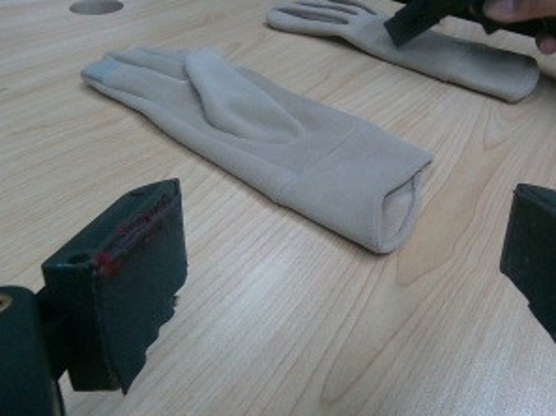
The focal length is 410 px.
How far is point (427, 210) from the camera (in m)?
0.208
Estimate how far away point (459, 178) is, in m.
0.229
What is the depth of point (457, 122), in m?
0.277
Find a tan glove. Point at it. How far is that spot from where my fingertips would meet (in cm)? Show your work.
Where the fingertips would meet: at (341, 218), depth ~ 11.4 cm
Tan glove: at (493, 72), depth ~ 31.9 cm
Forward = object depth - fingertip depth = 31.9 - 11.4 = 20.5 cm
Right of the fingertips ~ 13.7 cm
Down from the fingertips ~ -10.1 cm
Distance = sqrt(forward**2 + right**2 + down**2) = sqrt(20.5**2 + 13.7**2 + (-10.1)**2) = 26.6 cm
